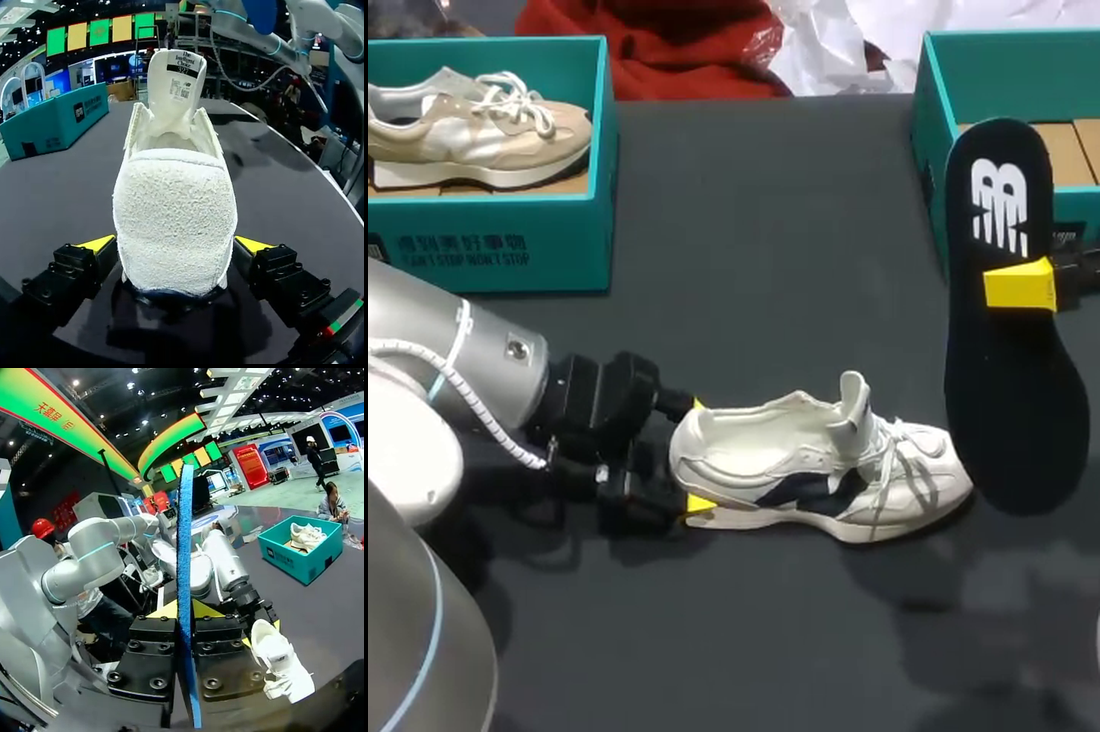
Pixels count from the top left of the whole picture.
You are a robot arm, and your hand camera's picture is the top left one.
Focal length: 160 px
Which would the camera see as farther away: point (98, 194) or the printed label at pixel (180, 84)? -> point (98, 194)
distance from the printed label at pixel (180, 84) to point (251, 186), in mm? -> 175 millimetres
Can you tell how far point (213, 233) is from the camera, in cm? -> 7.2 centimetres
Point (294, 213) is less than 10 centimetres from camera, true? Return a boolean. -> false
